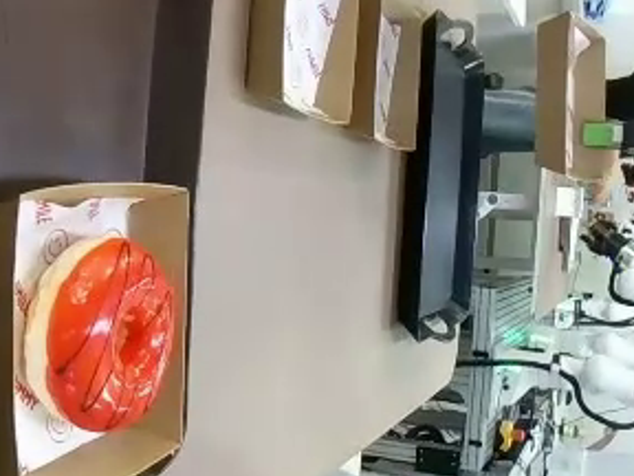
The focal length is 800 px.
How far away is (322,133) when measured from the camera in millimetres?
667

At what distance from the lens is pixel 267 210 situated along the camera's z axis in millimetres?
585

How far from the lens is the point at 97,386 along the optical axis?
0.346m

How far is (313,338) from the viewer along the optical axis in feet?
2.225

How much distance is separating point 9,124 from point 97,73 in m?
0.069

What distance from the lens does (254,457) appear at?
1.926 feet

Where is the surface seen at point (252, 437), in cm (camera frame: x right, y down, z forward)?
(-4.9, 14.9, 58.5)

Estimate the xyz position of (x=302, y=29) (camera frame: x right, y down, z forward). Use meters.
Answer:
(-0.012, -0.165, 0.620)

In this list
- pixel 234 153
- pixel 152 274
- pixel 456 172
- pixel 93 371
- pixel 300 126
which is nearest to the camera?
pixel 93 371

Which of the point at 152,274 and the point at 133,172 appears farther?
the point at 133,172

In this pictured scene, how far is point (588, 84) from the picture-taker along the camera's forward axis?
0.688 m

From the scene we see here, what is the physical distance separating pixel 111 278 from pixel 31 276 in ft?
0.119

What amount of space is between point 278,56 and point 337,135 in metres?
0.182

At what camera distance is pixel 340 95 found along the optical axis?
0.644 m

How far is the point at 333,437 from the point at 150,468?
344mm

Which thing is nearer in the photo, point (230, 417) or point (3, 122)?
point (3, 122)

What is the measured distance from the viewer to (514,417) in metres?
2.791
